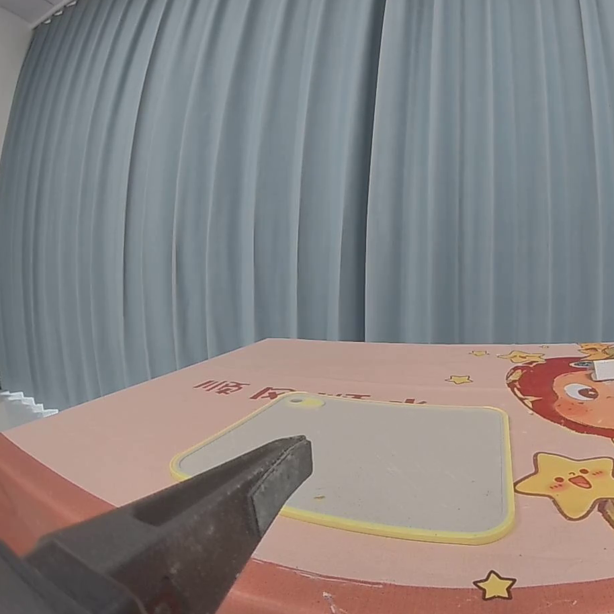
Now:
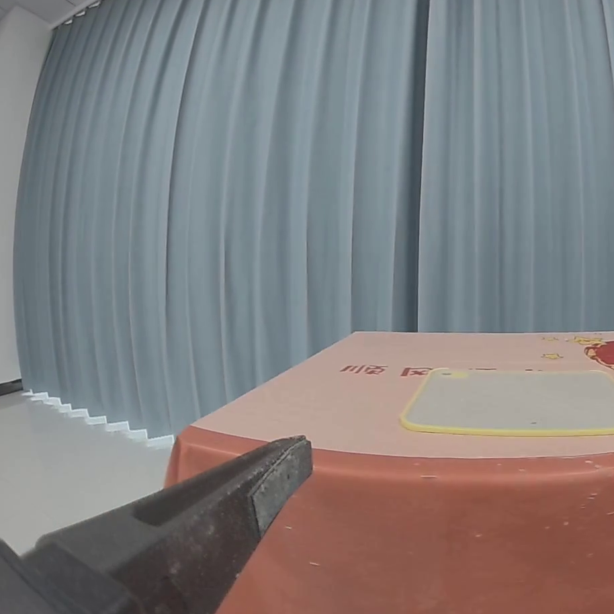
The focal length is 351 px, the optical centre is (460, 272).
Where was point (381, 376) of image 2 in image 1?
[229, 397]
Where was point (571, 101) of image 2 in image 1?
[538, 85]
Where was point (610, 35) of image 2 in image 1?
[584, 14]
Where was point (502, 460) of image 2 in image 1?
hidden
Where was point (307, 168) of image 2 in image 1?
[256, 162]
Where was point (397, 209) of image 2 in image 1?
[344, 205]
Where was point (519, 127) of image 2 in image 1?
[480, 114]
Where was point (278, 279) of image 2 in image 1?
[227, 280]
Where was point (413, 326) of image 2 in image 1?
[358, 330]
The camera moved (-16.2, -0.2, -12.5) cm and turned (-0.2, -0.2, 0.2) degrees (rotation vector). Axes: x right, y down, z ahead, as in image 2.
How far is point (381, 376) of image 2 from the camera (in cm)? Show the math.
Match in image 1: (229, 397)
Lens distortion: too large to triangulate
Depth by eye ≈ 48.0 cm
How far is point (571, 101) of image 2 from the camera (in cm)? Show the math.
Match in image 1: (538, 85)
Lens distortion: too large to triangulate
Depth by eye ≈ 131.7 cm
